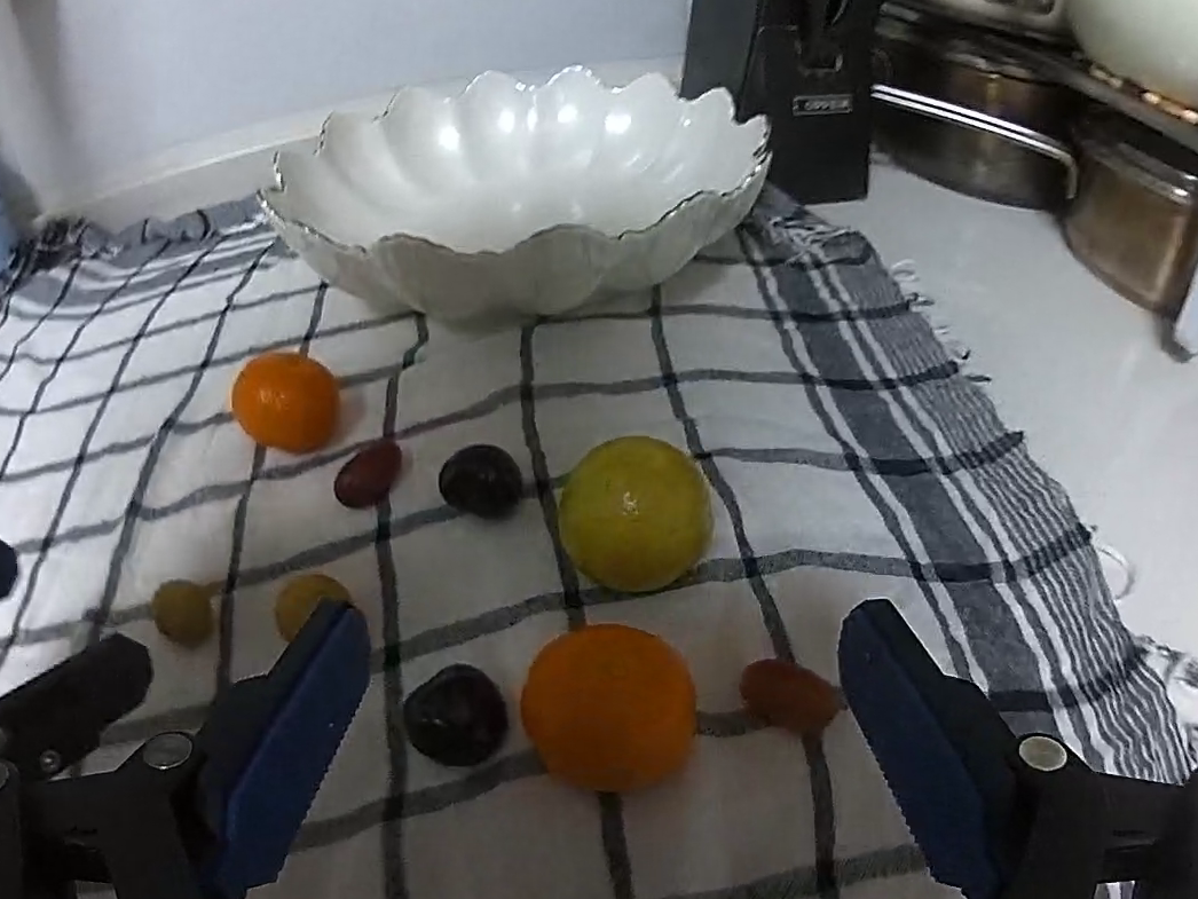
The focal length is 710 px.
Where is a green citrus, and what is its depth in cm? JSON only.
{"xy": [636, 513], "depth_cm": 20.3}
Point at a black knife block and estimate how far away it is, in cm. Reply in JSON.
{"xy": [786, 20], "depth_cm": 36.9}
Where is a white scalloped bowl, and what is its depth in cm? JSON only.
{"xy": [521, 214], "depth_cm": 42.9}
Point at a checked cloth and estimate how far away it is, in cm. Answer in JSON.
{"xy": [835, 422], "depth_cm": 28.0}
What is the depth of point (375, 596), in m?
0.22
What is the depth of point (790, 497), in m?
0.25
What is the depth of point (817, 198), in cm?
44.2
